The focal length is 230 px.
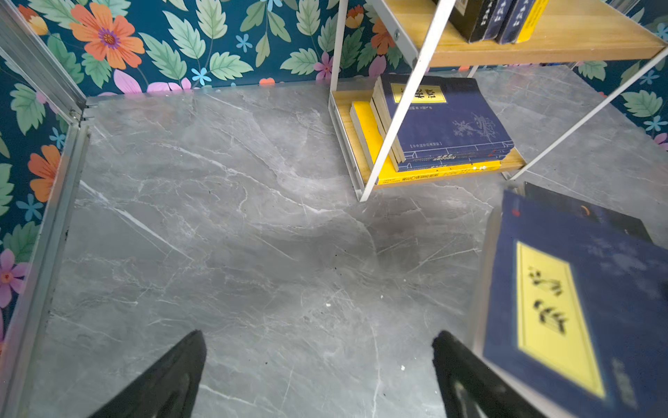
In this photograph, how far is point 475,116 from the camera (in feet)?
1.154

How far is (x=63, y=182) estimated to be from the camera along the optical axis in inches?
13.06

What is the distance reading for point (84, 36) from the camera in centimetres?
36.2

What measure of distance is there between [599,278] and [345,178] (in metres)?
0.283

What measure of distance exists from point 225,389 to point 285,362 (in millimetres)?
62

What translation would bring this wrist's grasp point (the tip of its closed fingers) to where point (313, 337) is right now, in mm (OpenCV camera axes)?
(-11, 85, 172)

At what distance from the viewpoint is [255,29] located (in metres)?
0.409

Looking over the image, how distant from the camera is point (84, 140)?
1.215 feet

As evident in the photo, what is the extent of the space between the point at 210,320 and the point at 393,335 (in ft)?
0.695

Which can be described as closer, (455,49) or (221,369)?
(455,49)

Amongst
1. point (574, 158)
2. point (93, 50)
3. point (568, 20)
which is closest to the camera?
point (568, 20)

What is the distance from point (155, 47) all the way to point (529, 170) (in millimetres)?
698

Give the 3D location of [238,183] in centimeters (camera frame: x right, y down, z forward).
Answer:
(-12.8, -3.8, 35.4)

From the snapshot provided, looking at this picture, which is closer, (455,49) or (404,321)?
(455,49)

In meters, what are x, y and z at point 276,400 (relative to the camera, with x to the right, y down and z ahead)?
(-0.047, 0.181, 0.238)

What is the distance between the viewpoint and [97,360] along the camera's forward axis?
0.239 m

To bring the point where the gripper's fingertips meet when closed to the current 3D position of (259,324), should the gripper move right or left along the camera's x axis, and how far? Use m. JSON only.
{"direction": "left", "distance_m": 0.073}

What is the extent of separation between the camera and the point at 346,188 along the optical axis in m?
0.369

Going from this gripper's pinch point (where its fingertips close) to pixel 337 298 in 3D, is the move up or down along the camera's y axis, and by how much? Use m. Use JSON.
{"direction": "down", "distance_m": 0.052}

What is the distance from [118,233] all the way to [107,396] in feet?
0.555

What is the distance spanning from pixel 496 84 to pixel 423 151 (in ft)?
1.467

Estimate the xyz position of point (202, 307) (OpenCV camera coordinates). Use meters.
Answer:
(-0.139, 0.105, 0.270)

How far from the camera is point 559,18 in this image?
0.239m

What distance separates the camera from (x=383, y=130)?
351 mm

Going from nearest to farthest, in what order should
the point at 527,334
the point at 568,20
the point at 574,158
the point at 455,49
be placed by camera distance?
1. the point at 527,334
2. the point at 455,49
3. the point at 568,20
4. the point at 574,158

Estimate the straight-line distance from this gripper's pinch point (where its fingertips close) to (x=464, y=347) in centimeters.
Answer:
5.1

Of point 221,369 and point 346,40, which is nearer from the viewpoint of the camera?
point 221,369
